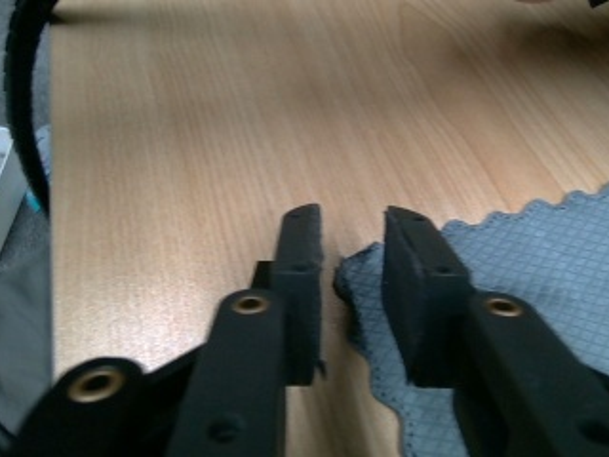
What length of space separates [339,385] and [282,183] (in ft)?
0.199

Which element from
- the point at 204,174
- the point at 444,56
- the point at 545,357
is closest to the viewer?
the point at 545,357

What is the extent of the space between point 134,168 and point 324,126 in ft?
0.204

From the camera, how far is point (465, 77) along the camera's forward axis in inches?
5.98

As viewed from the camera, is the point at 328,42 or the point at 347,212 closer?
the point at 347,212

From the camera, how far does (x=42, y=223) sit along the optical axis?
77.9 cm

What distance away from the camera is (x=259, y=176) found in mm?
129

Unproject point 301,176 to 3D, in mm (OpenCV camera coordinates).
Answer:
(-1, -16, 129)

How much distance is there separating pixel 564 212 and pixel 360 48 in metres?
0.093

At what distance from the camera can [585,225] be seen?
12.1 cm

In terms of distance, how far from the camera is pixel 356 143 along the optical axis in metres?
0.136

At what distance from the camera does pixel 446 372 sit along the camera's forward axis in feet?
0.242

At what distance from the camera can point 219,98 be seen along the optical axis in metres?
0.144

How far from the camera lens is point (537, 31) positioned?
0.166 meters

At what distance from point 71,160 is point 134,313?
56 mm

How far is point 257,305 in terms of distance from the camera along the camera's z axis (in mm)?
69

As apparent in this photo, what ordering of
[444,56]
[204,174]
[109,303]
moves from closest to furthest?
[109,303] < [204,174] < [444,56]

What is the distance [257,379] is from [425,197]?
89mm

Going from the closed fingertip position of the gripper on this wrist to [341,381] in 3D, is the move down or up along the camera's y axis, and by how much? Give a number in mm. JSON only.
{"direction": "down", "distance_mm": 31}

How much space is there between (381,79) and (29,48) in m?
0.134

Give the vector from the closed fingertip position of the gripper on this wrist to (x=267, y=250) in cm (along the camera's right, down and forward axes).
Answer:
(-2.3, 0.0, 0.4)

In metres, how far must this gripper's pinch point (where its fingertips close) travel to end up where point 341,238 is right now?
0.008

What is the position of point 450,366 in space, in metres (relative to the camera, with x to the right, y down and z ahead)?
(0.026, 0.025, 0.073)

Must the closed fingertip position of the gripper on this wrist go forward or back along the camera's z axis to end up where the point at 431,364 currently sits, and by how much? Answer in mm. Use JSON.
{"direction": "back", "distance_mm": 38}

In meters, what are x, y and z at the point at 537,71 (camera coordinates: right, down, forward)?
(0.089, -0.060, 0.154)

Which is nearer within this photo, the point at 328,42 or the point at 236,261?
the point at 236,261
